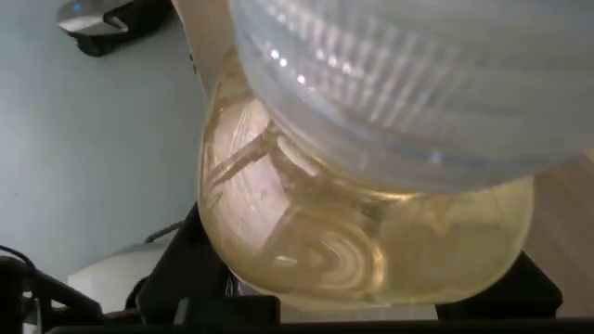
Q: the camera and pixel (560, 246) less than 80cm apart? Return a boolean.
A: true
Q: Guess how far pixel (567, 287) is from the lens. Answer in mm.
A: Looks like 343mm.
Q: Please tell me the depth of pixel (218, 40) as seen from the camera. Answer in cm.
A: Somewhere near 61.0cm.
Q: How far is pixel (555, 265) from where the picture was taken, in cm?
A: Roughly 35.3cm from the viewpoint.
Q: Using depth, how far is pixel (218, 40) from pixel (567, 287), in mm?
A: The distance is about 663mm.
